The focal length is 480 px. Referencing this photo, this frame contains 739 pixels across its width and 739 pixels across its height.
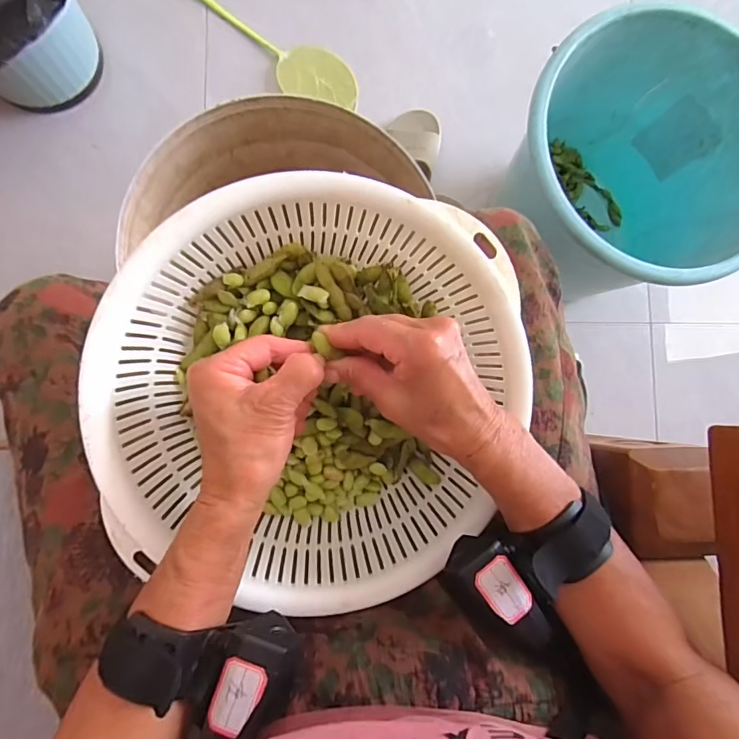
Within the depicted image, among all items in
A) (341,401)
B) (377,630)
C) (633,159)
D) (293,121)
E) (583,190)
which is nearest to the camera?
(377,630)

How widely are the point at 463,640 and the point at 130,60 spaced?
3.152 feet

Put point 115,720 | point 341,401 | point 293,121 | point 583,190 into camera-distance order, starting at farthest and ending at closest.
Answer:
point 583,190 → point 293,121 → point 341,401 → point 115,720

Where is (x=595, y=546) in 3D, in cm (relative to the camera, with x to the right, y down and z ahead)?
(12.8, 10.0, 26.4)

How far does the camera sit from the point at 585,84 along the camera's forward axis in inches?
26.20

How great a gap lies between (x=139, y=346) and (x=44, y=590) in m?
0.177

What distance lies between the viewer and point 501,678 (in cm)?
26.2

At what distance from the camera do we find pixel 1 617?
1.195 ft

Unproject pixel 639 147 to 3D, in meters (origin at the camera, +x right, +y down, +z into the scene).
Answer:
(0.435, -0.357, 0.743)

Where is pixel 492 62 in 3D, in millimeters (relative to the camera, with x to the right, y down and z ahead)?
(231, -571, 873)

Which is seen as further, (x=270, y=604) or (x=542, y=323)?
(x=542, y=323)

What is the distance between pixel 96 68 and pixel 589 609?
3.257 ft

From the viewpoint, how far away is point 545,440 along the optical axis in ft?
1.124

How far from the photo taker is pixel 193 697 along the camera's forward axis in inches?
10.07

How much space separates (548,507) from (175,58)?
0.917 m

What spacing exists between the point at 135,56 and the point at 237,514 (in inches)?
34.03

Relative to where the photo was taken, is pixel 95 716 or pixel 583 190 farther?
pixel 583 190

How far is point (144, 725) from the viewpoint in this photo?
248 millimetres

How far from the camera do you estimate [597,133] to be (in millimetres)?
765

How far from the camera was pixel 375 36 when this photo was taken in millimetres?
851

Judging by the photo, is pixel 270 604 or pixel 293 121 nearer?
pixel 270 604

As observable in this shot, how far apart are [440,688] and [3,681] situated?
0.332 m

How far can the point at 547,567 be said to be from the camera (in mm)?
251
